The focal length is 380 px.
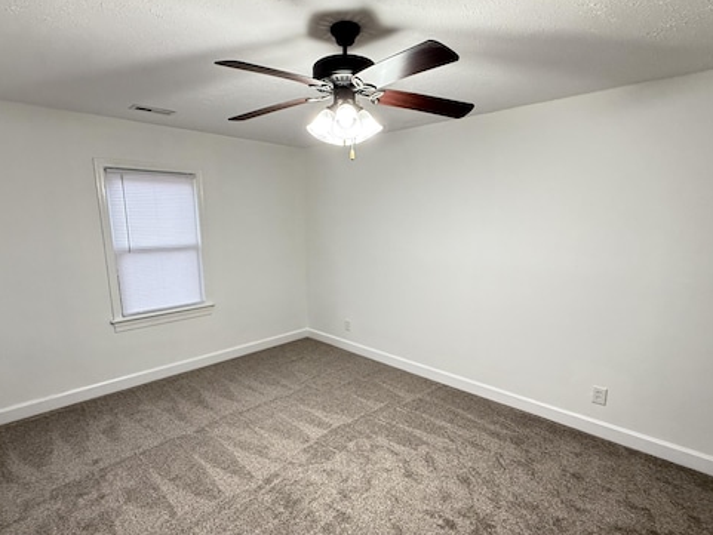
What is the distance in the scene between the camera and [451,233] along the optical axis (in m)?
3.34

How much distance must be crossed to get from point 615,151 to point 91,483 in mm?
3747

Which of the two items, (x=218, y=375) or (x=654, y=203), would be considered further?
(x=218, y=375)

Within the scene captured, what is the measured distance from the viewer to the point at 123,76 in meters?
2.15

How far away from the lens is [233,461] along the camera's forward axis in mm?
2314

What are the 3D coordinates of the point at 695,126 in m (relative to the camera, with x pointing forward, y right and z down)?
(2.27, 1.88, -0.77)

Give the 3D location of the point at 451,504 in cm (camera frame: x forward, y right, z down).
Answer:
(200, 50, 128)

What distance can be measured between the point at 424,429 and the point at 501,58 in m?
2.35

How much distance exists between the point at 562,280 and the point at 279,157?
3048 mm

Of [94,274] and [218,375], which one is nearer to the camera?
[94,274]

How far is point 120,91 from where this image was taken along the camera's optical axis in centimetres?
240

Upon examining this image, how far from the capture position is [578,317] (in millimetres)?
2749

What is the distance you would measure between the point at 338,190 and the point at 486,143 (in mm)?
1647

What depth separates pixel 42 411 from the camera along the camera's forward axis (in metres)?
2.83

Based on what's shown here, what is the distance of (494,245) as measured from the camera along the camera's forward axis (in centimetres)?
310

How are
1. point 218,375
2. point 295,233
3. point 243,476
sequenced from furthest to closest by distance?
point 295,233, point 218,375, point 243,476

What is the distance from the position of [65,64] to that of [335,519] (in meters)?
2.71

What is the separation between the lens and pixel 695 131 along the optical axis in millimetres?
2269

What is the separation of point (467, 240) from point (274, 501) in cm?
238

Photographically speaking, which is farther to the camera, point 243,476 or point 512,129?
point 512,129

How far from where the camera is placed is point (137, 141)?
3215mm

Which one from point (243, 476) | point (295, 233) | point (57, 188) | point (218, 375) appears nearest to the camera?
point (243, 476)

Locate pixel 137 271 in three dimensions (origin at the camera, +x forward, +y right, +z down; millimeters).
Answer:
(3324, -1963, 50)
